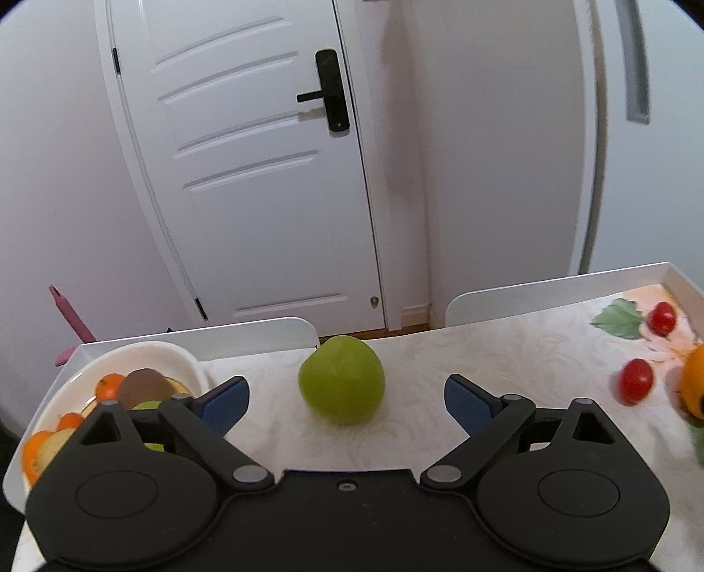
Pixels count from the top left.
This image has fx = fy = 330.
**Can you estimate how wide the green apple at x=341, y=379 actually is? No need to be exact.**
The green apple at x=341, y=379: about 5 cm.

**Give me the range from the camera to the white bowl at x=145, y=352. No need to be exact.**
Looks like 24 cm.

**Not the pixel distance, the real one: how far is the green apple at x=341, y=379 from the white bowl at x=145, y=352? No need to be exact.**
Straight line: 18 cm.

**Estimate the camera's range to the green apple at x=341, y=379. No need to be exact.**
The green apple at x=341, y=379 sits about 18 cm away.

